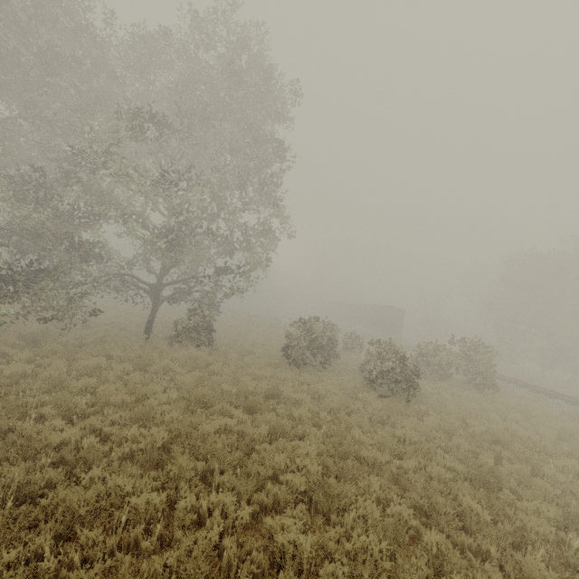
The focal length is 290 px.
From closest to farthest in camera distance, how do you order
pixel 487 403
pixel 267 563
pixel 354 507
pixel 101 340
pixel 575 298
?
pixel 267 563
pixel 354 507
pixel 487 403
pixel 101 340
pixel 575 298

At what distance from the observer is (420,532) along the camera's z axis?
537 cm

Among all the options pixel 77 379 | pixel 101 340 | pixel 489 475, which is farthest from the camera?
pixel 101 340

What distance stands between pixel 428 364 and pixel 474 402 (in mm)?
4441

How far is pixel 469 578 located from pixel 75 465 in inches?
273

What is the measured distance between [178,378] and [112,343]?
540 centimetres

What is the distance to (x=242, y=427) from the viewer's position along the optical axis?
760 cm

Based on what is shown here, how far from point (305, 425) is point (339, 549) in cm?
374

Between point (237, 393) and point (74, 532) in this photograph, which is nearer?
point (74, 532)

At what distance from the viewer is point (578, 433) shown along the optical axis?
12.4m

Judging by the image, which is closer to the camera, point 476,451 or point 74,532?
point 74,532

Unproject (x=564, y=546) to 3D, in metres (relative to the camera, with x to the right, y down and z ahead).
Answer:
(5.43, 5.07, 5.71)

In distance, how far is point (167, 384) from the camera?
10.4 m

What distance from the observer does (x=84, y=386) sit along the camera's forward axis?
28.7 ft

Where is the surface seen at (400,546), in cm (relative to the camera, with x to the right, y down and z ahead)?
(196, 455, 511)

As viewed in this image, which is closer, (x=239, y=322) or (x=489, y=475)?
(x=489, y=475)

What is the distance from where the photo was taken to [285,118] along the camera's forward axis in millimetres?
16188

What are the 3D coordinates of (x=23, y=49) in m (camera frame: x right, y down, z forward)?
(-10.25, -9.24, 11.13)

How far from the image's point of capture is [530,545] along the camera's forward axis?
16.3ft

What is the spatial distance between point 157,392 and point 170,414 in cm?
189

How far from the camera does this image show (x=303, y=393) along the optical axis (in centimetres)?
1195

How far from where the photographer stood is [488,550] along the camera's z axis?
16.3ft
